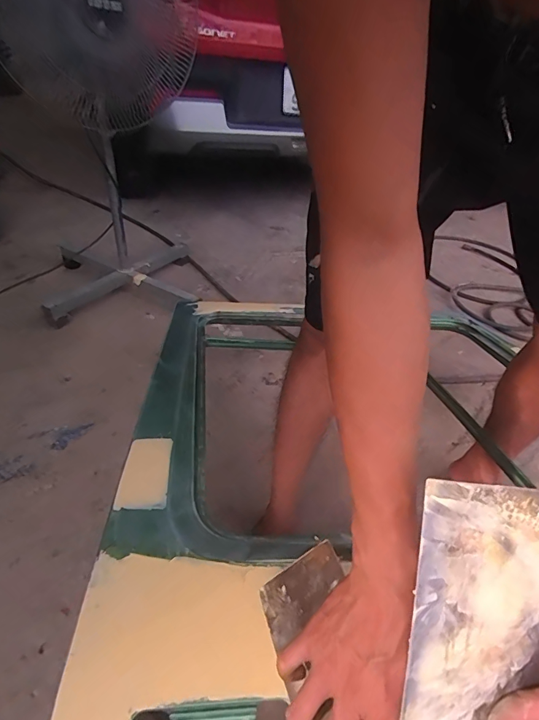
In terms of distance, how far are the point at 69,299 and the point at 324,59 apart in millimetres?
1245

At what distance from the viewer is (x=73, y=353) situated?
1.18 metres

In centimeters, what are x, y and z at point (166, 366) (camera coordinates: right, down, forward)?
(-20.8, 1.4, 79.3)

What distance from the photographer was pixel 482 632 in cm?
24.8

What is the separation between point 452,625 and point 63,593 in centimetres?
67.7

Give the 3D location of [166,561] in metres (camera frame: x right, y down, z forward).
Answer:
(-0.120, 0.235, 0.451)

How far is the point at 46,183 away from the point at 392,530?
7.552 ft

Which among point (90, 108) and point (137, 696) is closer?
point (137, 696)

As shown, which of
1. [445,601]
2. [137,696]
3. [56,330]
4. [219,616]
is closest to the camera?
[445,601]

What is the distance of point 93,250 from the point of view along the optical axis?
4.555 feet

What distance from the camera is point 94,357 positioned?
1193 millimetres

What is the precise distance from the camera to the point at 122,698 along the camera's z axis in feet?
1.14

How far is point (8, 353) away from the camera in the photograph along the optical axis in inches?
44.75

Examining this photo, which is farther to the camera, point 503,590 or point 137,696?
point 137,696

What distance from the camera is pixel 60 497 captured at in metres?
0.80

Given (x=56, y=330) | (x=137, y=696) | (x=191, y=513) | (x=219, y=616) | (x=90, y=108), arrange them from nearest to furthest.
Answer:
(x=137, y=696) < (x=219, y=616) < (x=191, y=513) < (x=90, y=108) < (x=56, y=330)

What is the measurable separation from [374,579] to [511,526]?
10.6 cm

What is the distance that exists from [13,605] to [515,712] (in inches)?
28.77

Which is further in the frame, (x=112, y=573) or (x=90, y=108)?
(x=90, y=108)

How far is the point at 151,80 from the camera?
1039mm

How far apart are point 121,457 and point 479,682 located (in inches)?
31.51

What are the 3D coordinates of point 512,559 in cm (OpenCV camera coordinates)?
(15.9, 13.1, 25.4)

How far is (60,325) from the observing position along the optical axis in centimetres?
130.9
